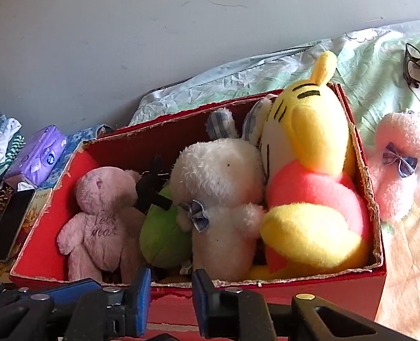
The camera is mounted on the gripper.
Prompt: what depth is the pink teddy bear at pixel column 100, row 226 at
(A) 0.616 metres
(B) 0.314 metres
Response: (B) 0.314 metres

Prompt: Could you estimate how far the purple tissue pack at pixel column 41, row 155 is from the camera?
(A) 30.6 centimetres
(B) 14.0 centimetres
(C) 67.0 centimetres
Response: (C) 67.0 centimetres

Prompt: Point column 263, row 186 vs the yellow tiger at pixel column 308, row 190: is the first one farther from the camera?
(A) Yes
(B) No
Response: (A) Yes

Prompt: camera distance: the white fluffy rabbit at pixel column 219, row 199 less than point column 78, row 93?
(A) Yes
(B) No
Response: (A) Yes

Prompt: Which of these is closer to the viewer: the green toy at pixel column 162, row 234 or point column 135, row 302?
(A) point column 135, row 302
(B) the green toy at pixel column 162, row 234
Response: (A) point column 135, row 302

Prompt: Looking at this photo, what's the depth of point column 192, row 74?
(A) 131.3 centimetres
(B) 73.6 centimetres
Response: (B) 73.6 centimetres

